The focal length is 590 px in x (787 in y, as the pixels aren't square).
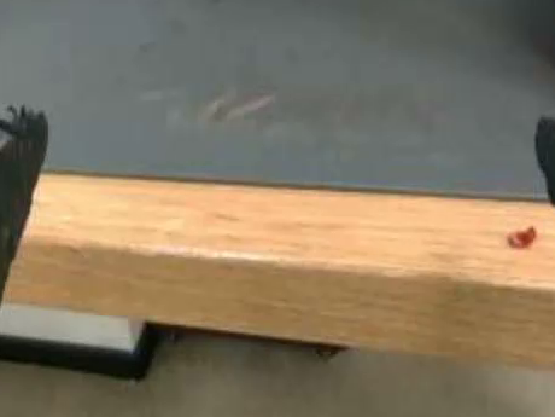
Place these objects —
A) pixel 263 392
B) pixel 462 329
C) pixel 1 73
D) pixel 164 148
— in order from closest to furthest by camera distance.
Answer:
pixel 462 329 < pixel 164 148 < pixel 1 73 < pixel 263 392

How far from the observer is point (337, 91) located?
0.261 metres

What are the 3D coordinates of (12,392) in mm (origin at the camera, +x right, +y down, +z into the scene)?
(-559, 288, 1241)

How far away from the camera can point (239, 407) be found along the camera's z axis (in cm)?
118.4

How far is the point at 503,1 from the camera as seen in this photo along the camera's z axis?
32.1 centimetres

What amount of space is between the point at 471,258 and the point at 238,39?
164mm

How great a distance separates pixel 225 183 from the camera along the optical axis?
0.724 ft

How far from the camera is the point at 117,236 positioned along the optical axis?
0.675 feet

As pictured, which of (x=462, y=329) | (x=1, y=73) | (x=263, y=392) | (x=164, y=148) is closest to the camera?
(x=462, y=329)

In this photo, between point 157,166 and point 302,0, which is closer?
point 157,166

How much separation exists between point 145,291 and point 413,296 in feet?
0.298

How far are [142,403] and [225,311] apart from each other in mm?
1062

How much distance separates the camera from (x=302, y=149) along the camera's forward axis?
23.0 cm

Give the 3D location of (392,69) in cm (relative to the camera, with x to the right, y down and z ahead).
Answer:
(5.3, -4.9, 27.3)

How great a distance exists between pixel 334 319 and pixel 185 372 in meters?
1.094

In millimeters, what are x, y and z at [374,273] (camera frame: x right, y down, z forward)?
(30, 15, 190)

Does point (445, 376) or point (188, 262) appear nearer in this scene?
point (188, 262)

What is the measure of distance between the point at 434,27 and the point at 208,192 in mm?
152

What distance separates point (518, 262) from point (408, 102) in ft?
0.267

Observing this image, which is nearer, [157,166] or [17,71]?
[157,166]

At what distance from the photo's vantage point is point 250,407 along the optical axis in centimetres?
118.3

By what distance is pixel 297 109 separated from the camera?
253 millimetres

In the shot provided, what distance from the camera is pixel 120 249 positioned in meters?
0.203
